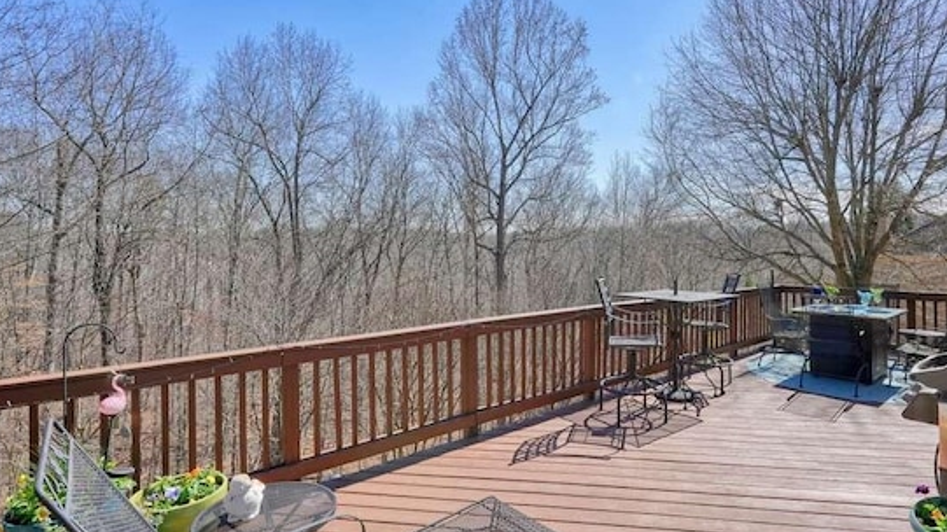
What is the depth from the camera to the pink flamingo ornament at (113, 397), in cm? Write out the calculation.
Edge pixels: (123, 373), (101, 415)
True size across the line of sight ~ 18.7 cm
Size in pixels = sqrt((123 - 101)**2 + (415 - 373)**2) = 47 px
Focal length ~ 540 px
Depth = focal length * true size / size in pixels = 540 * 18.7 / 47 = 214.9 cm
